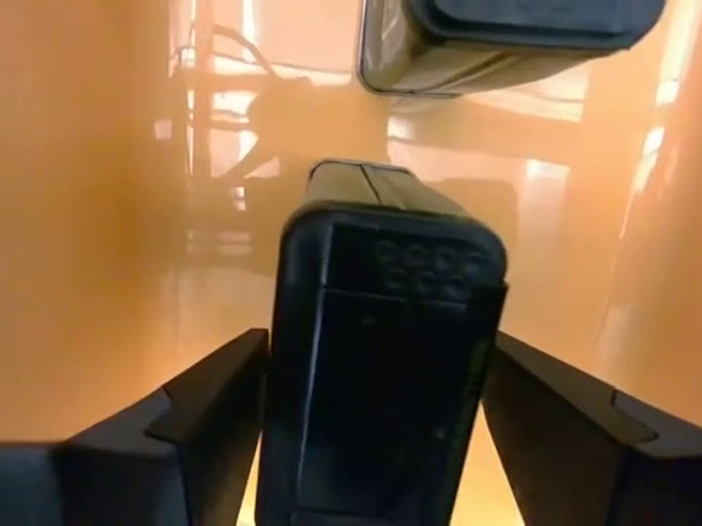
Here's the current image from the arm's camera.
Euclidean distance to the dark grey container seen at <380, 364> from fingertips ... 3 centimeters
